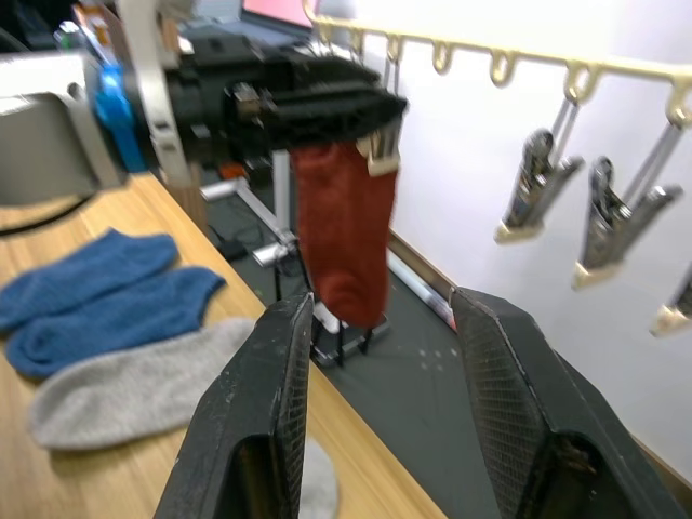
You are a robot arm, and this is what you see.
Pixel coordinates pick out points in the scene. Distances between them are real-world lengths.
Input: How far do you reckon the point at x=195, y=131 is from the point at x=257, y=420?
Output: approximately 6.8in
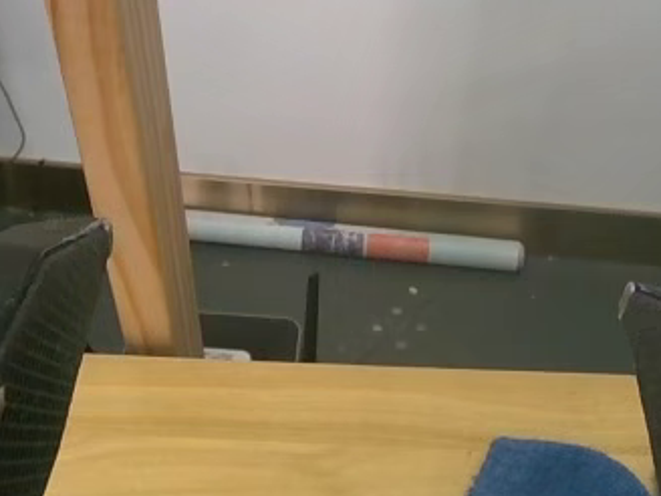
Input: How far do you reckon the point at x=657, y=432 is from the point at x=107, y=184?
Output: approximately 10.4in
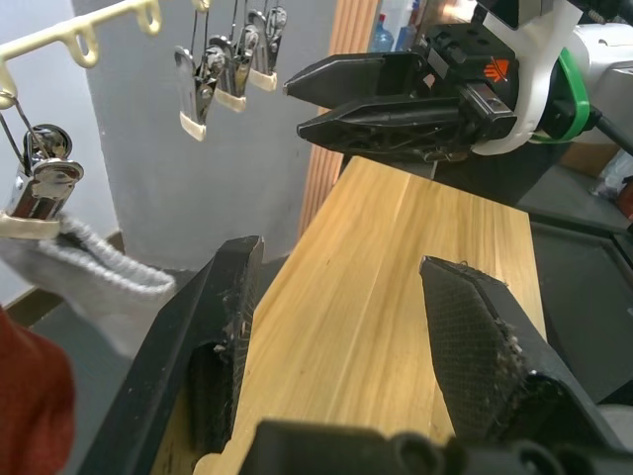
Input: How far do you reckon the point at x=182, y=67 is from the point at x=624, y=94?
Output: approximately 9.1in
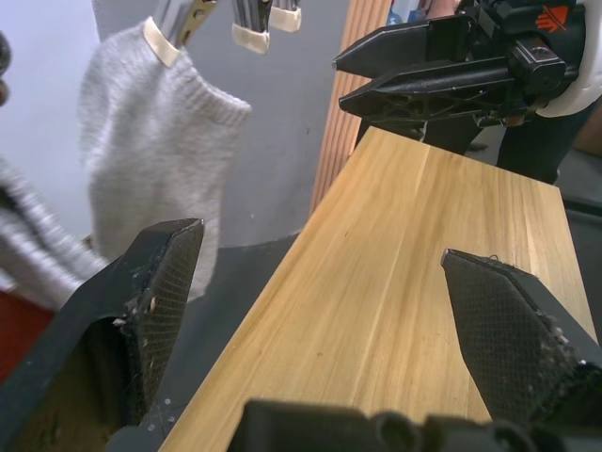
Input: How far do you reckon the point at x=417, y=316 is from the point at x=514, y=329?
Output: approximately 10.4in
